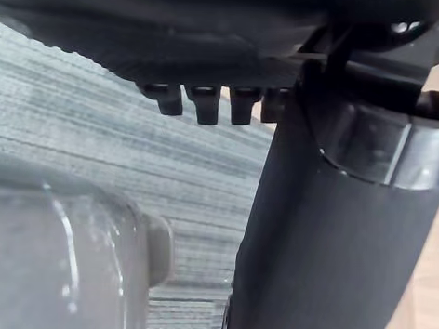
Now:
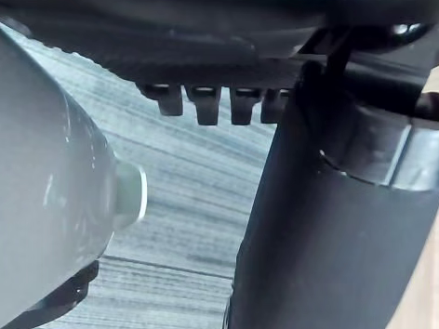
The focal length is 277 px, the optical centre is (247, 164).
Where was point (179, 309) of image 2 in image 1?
out of view
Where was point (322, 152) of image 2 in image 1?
on the gripper
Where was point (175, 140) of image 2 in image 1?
[132, 149]
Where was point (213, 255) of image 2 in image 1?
[185, 275]
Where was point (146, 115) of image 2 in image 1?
[95, 122]
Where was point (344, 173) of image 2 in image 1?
moved
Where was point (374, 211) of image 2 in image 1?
moved
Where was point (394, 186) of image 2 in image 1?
moved
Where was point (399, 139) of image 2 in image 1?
moved
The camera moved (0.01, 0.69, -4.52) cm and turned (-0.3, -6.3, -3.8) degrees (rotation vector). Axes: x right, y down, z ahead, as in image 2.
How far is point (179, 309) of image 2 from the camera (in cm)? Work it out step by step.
Same point in image 1: out of view, so can't triangulate
Depth by eye ≈ 46.7 cm
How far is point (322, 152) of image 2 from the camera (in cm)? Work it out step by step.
Same point in image 1: it moves with the camera, so can't triangulate
Depth by eye ≈ 4.2 cm
